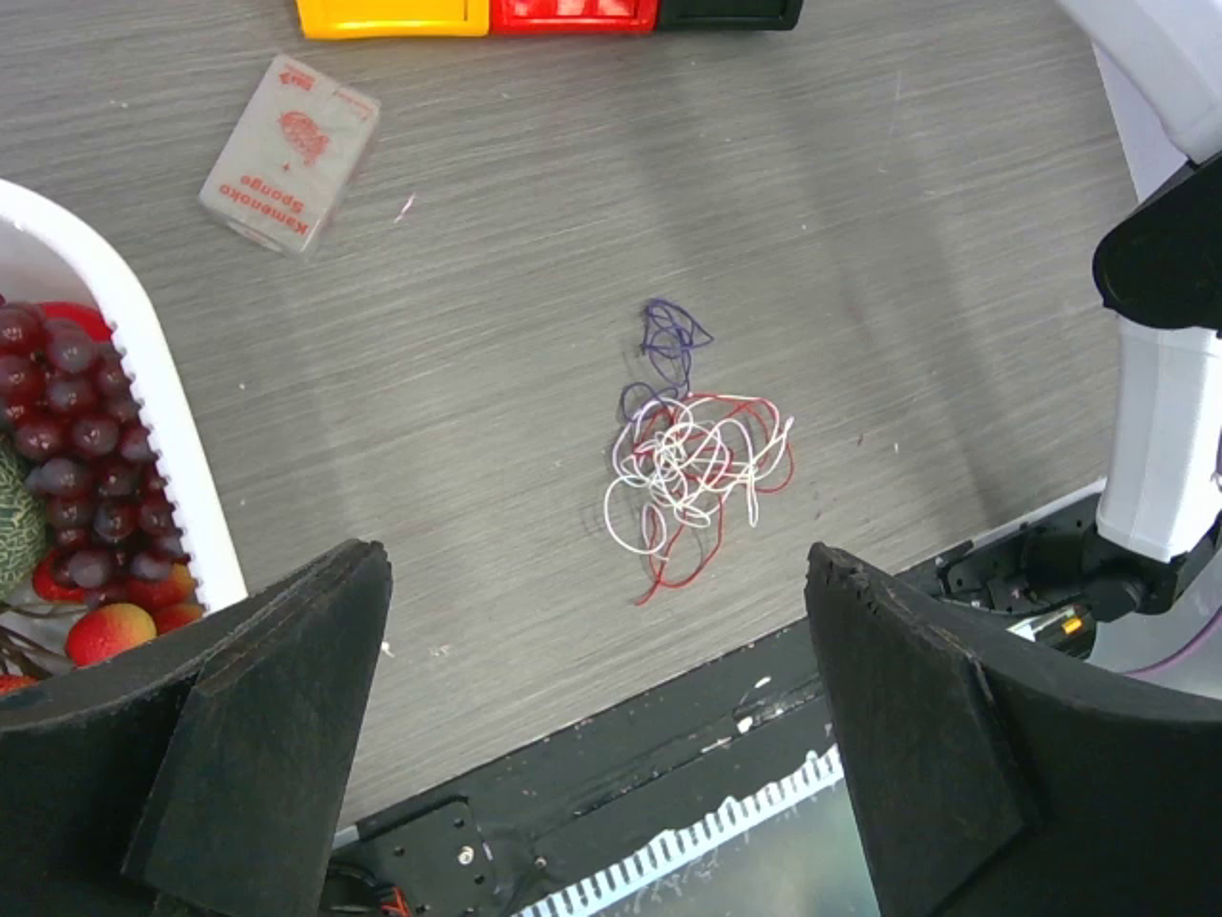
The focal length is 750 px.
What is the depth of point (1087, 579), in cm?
55.4
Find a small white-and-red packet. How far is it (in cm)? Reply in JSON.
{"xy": [291, 157], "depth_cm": 46.2}
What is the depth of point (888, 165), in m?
0.630
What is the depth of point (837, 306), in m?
0.606
